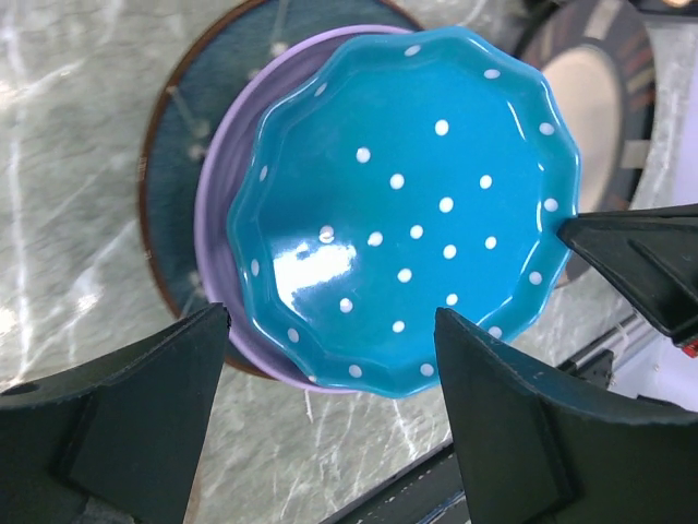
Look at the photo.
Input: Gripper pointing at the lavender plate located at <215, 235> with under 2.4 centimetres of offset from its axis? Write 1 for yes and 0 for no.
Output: 0
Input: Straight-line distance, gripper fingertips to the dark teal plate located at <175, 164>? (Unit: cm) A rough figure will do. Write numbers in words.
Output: Fourteen centimetres.
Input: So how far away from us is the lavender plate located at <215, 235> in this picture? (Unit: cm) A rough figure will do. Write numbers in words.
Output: Twenty centimetres.
